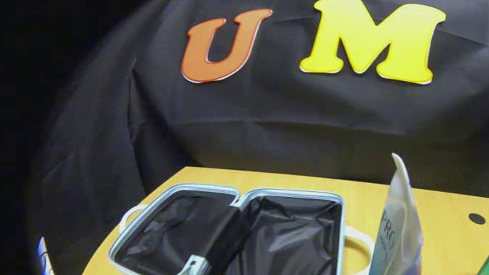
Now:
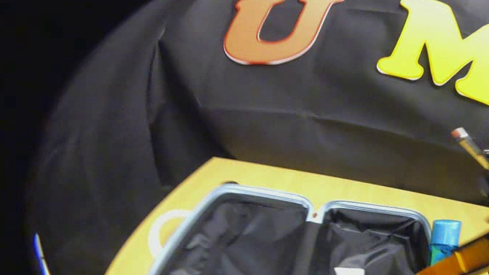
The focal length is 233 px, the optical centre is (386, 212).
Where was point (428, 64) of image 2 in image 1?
[346, 55]
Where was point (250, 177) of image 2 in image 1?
[208, 179]
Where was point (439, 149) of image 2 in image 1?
[373, 135]
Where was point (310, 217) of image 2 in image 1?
[233, 203]
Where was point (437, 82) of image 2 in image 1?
[358, 70]
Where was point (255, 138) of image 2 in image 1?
[214, 145]
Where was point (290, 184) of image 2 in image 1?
[241, 182]
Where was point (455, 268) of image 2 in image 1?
moved
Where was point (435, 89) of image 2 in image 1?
[358, 77]
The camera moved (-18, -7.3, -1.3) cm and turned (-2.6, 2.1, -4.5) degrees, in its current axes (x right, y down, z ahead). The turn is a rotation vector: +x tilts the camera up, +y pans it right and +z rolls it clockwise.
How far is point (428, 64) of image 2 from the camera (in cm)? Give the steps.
In image 1: (346, 55)
Lens distortion: too large to triangulate
Depth by eye: about 44.9 cm
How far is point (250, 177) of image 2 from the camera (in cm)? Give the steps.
In image 1: (208, 179)
Lens distortion: too large to triangulate
Depth by eye: about 55.1 cm
